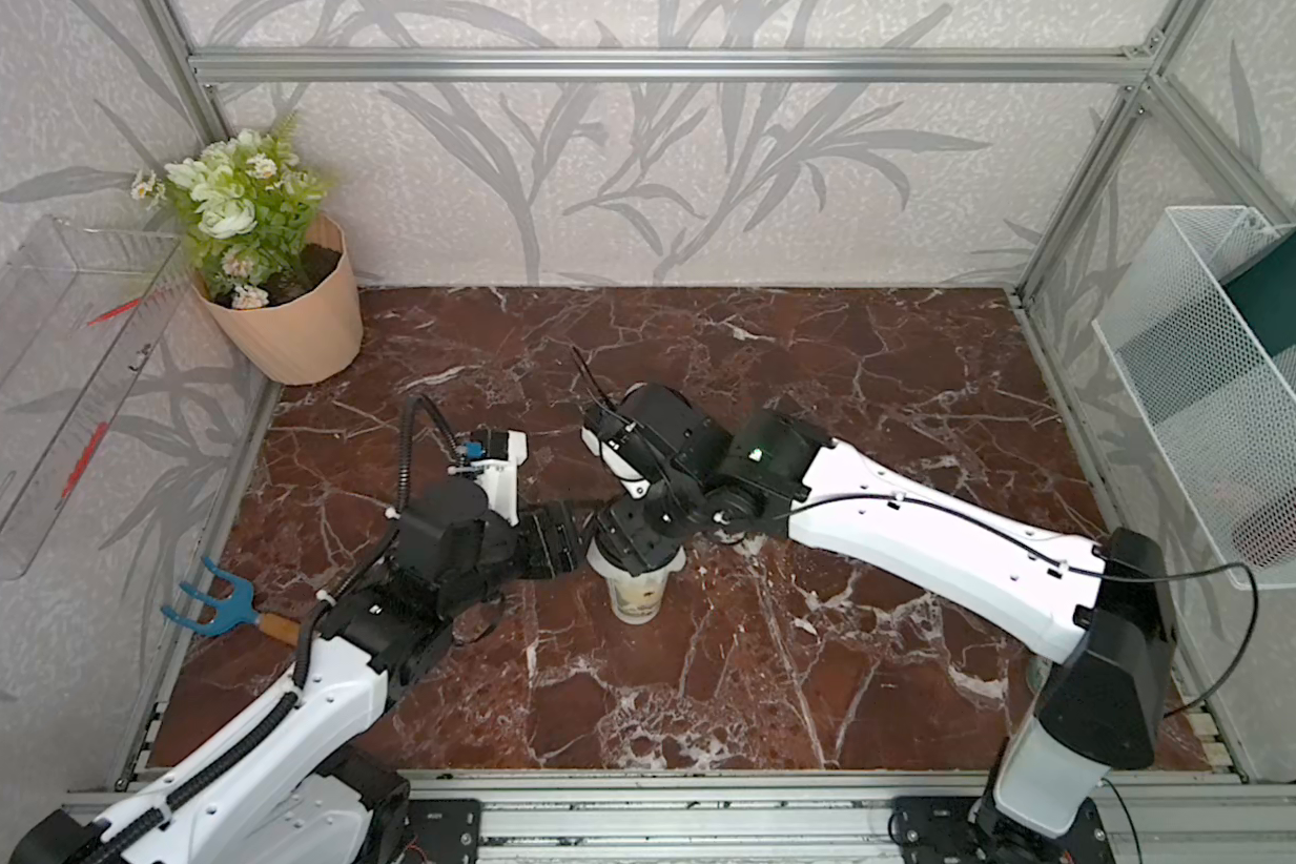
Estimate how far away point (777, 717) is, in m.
0.83
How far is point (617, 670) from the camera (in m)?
0.86
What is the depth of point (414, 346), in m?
1.16
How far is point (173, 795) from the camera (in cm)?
44.8
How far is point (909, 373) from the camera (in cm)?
113.2
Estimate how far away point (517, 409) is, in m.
1.09
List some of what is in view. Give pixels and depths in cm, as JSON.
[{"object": "blue plastic fork clip", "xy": [235, 611], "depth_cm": 90.2}, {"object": "potted white flower plant", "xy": [274, 268], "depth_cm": 104.2}]
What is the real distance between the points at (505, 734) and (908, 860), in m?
0.41
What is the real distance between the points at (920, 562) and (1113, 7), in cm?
81.0
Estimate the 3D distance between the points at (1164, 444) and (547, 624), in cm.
69.4
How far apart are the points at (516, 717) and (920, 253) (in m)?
0.90
